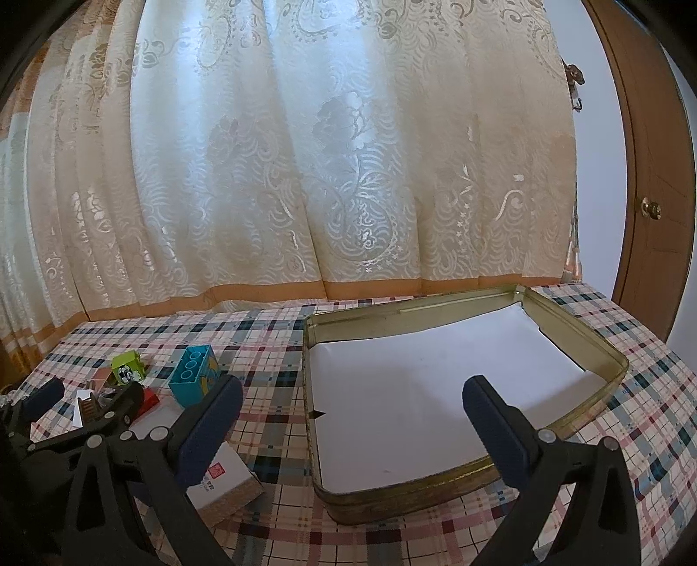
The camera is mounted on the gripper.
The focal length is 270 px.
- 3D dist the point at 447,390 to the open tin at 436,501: 11 centimeters
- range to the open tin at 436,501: 13 centimeters
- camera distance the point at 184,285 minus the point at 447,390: 16 centimeters
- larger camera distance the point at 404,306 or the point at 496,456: the point at 404,306
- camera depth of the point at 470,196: 33 centimeters
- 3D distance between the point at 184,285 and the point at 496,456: 45 centimeters
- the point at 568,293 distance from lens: 37 centimeters
